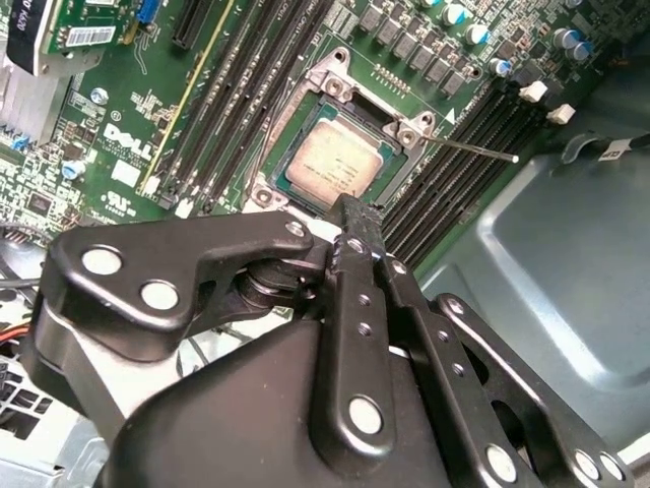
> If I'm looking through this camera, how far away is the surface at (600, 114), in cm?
around 19.8 cm
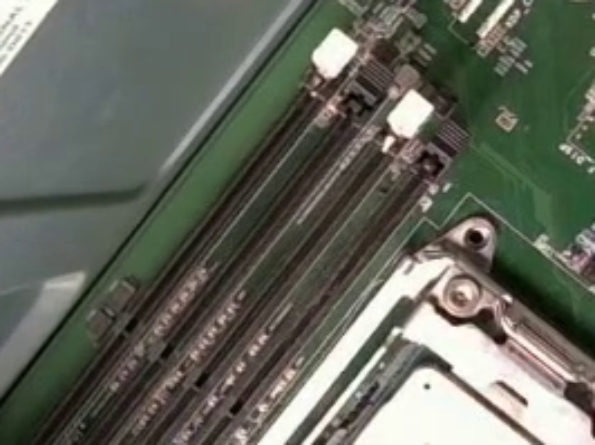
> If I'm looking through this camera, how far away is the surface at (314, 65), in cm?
around 19.5 cm
